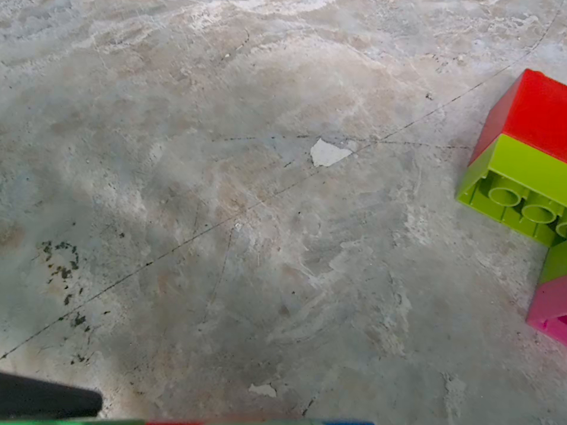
The spot at pixel <159, 398> and the spot at pixel <206, 5>: which is further from the camera?
A: the spot at pixel <159, 398> B: the spot at pixel <206, 5>
B
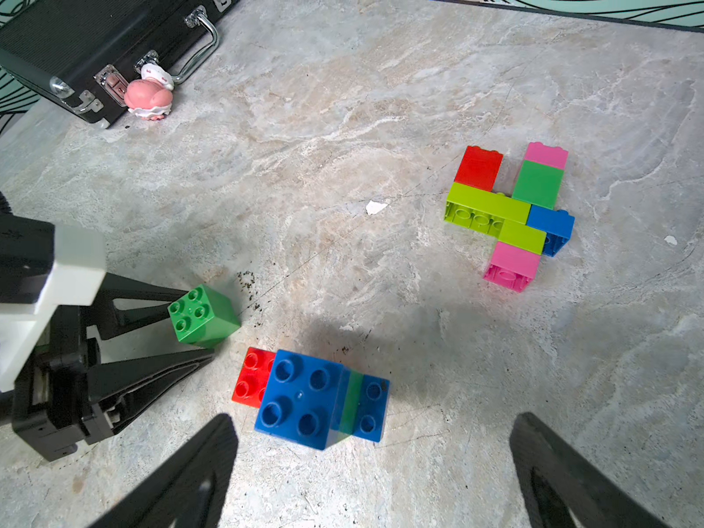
The spot at pixel <473, 139> and the spot at pixel <253, 417>: which is further from the camera?
A: the spot at pixel <473, 139> B: the spot at pixel <253, 417>
A
